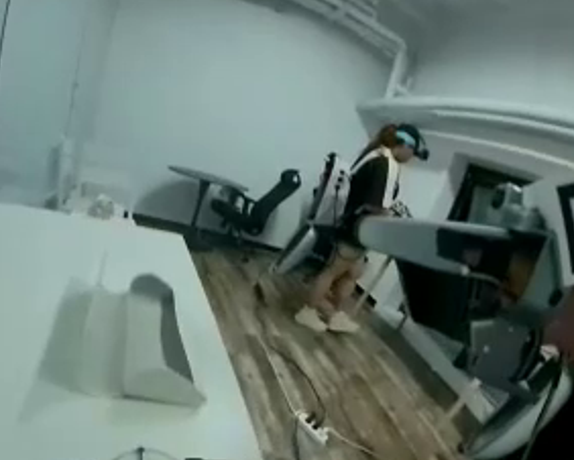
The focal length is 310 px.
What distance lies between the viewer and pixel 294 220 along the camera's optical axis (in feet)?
12.485

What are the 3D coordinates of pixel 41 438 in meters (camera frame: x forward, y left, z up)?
(0.105, 0.128, -0.115)

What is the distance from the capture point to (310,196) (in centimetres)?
380.7

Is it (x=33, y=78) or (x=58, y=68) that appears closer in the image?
(x=33, y=78)

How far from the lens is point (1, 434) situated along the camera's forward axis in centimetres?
9.1

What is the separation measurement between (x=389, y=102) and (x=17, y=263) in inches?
143.15

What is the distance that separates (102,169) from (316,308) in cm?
174.4

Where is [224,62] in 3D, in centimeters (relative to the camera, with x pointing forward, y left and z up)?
(299.9, 47.6, 165.2)

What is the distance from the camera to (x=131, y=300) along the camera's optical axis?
27.1 cm

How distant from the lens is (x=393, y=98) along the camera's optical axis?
335.7 centimetres

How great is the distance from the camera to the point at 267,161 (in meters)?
3.456

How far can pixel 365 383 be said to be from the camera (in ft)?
6.074

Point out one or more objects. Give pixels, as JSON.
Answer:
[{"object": "grey glasses case", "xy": [133, 340]}]

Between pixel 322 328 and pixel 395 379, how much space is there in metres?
0.625

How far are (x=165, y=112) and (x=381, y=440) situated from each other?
305.3cm

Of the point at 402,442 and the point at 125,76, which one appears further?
the point at 125,76

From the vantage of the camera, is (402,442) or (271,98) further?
(271,98)

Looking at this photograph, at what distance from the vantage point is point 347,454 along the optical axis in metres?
1.187
